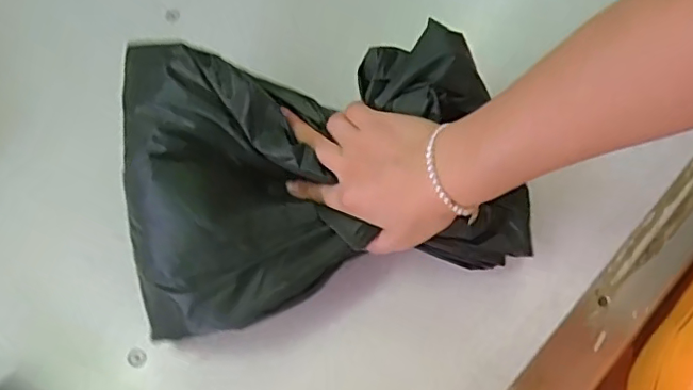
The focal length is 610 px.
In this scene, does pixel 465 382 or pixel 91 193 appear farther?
pixel 91 193

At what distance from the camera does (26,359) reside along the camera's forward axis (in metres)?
0.490

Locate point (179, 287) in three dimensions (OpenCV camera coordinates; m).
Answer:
(-0.118, 0.065, 0.433)

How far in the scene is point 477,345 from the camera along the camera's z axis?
474mm

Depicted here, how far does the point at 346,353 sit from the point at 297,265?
9.7 centimetres

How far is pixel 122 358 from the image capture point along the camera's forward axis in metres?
0.493

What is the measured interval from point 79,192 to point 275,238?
21.2 centimetres

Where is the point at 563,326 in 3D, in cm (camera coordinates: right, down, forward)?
(17.3, 10.5, 47.6)

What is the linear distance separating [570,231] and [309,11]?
2.489 feet

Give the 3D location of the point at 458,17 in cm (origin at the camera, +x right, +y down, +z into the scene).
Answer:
(24.1, -38.1, 132.1)

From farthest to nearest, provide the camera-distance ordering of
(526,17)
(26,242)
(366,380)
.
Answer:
(526,17) → (26,242) → (366,380)

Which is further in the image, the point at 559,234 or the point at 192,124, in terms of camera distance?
the point at 559,234

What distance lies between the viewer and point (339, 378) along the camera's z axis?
47.9cm

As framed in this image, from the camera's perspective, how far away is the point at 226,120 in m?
0.446

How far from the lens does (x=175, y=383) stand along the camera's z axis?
483 millimetres

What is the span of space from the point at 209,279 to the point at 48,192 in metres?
0.207

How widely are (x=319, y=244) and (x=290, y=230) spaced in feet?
0.080

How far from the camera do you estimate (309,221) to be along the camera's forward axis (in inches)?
17.56

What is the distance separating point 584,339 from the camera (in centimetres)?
47.4

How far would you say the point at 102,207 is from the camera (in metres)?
0.535

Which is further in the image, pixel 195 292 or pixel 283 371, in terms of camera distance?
pixel 283 371

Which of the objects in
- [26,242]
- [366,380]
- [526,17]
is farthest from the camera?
[526,17]

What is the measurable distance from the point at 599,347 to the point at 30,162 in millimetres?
517
